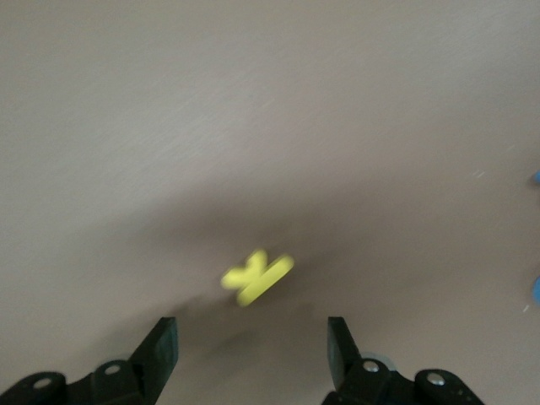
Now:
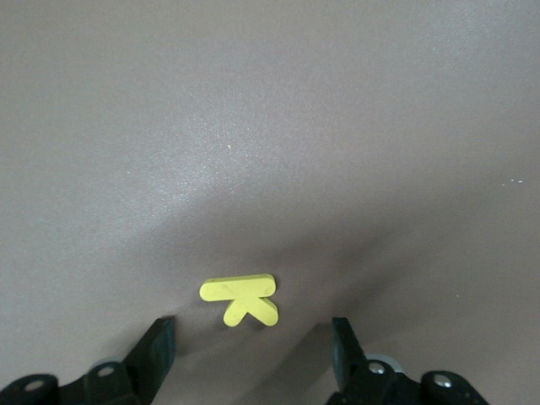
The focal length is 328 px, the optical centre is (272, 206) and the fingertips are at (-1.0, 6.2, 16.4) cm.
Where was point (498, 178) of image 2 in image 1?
[467, 167]
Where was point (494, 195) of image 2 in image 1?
[462, 180]
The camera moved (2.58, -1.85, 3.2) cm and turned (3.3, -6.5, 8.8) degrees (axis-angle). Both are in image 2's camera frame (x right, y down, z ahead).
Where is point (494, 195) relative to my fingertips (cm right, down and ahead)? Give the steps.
In image 1: (462, 180)
Lens distortion: small
Without the rotation = (462, 180) rotated by (-3.3, 6.5, -8.8) degrees = (509, 164)
Shift in y = 164 − 195 = -31 px
Pixels from centre = 164 − 206 = -42 px
Depth = (focal length × move down − pixels from centre × move ahead) / shift = (328 × (-1.85) − (-42) × 3.2) / (-31) = (-606.8 − (-134.4)) / (-31) = -472.4 / (-31) = 15.2 cm
Right of the camera = (x − centre x) × depth / focal length = (494 − 272) × 15.2 / 328 = 10.3 cm
Down from the camera = (y − centre y) × depth / focal length = (195 − 206) × 15.2 / 328 = -0.5 cm
From the fingertips = (right, down, depth) − fingertips = (10.3, -0.5, 15.2) − (-1.0, 6.2, 16.4) = (11.3, -6.7, -1.2) cm
Between the fingers? no
